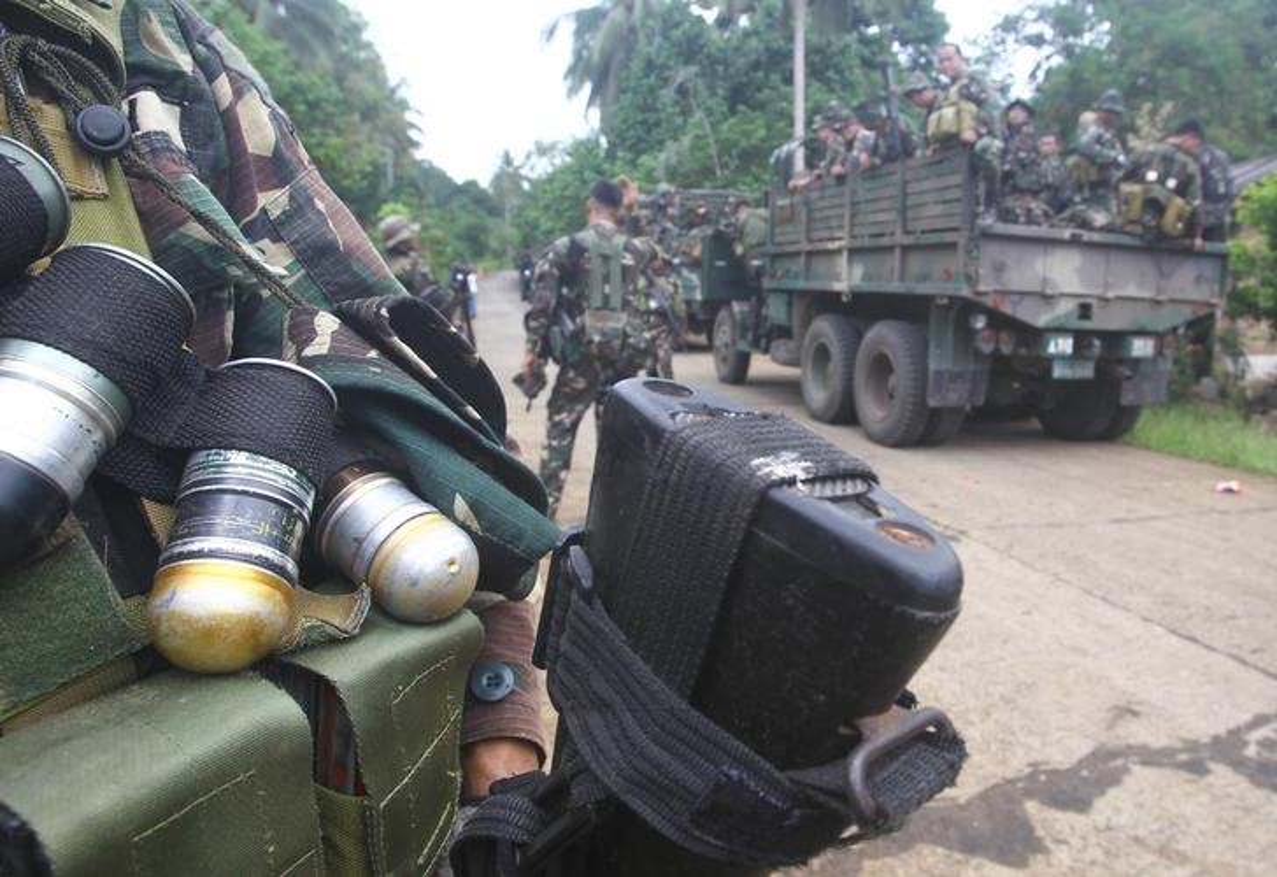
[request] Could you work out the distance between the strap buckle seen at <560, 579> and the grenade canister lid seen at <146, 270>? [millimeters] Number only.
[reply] 168
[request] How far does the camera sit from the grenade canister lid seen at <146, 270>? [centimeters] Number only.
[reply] 45.0
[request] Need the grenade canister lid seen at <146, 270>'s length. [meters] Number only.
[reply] 0.040
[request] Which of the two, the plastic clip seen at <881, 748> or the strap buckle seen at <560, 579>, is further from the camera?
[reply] strap buckle
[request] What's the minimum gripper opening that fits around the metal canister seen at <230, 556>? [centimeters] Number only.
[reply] 4.0
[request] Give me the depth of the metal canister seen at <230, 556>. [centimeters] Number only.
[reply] 43.1
